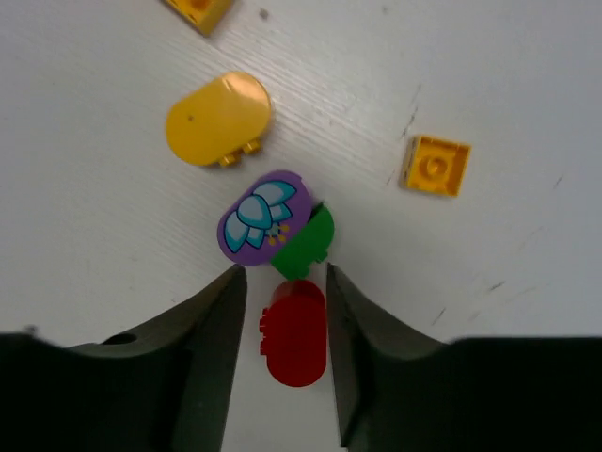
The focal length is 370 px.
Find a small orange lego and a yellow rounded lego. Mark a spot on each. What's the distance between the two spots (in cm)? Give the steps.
Small orange lego: at (435, 165), depth ~ 22.3 cm
Yellow rounded lego: at (218, 120), depth ~ 20.5 cm
Gap in the image plane ~ 13.0 cm
Depth gap = 22.3 - 20.5 = 1.8 cm
Straight-line distance = sqrt(gap in the image plane**2 + depth gap**2) = sqrt(13.0**2 + 1.8**2) = 13.1 cm
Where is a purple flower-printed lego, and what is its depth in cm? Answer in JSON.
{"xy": [261, 217], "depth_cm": 21.6}
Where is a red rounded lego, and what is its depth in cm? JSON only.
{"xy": [296, 332], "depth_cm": 23.1}
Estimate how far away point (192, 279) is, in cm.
25.9
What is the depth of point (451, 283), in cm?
25.6
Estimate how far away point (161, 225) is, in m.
0.251
